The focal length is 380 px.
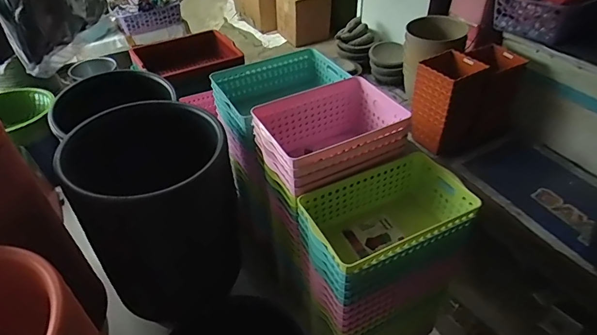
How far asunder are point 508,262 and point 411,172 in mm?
927

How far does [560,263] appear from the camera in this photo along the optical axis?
137.9 centimetres

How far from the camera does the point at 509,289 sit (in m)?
1.47

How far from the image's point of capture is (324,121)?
828 millimetres

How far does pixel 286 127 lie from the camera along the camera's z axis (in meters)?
0.79

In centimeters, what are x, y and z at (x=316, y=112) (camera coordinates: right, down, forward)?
(3.8, -11.7, 80.8)

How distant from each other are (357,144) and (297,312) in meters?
0.46

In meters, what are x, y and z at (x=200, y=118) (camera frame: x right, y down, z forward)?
(-0.205, -0.102, 0.805)

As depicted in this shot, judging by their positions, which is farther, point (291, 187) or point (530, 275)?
point (530, 275)

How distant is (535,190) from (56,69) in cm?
188.5

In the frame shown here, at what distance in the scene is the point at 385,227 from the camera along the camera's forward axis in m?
0.73

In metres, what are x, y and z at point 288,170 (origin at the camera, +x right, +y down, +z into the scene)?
(-0.018, 0.004, 0.646)

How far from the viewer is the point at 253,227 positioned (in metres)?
1.03

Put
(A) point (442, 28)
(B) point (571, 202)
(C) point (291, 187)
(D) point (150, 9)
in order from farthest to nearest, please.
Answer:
(D) point (150, 9) → (A) point (442, 28) → (B) point (571, 202) → (C) point (291, 187)

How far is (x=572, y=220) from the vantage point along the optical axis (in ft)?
4.05

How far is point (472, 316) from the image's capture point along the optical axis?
1.48m

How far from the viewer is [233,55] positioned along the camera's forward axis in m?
1.54

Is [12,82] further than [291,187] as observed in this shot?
Yes

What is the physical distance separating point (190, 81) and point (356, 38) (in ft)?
2.87

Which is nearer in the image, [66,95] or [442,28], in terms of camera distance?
[66,95]

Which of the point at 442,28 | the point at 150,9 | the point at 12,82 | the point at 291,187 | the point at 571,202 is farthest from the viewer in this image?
the point at 150,9

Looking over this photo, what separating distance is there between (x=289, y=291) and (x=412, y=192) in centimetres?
39.1

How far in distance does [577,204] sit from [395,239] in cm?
91.2
